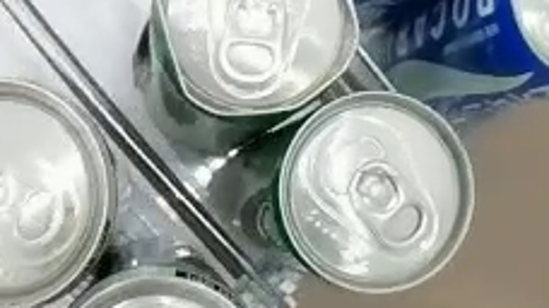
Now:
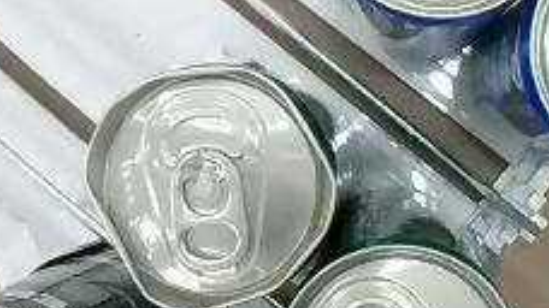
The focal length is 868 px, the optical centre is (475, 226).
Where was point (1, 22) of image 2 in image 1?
out of view
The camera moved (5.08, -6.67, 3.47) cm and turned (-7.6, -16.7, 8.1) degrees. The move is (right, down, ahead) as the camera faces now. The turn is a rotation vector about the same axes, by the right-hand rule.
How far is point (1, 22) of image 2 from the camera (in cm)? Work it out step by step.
Same point in image 1: out of view, so can't triangulate
Estimated depth ≈ 29.0 cm
